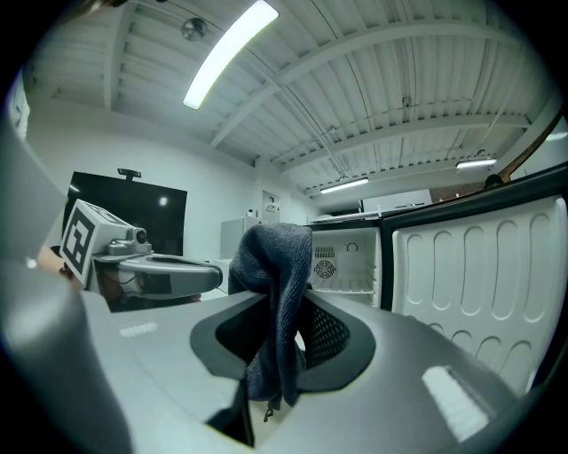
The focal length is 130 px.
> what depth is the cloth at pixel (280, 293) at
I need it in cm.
8.8
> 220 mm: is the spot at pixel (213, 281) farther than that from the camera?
no
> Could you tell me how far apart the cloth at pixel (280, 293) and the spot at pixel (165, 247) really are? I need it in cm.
149.0
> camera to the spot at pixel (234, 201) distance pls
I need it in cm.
211.3
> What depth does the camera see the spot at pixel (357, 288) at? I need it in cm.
39.3
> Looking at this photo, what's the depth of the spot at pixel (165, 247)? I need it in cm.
100.2
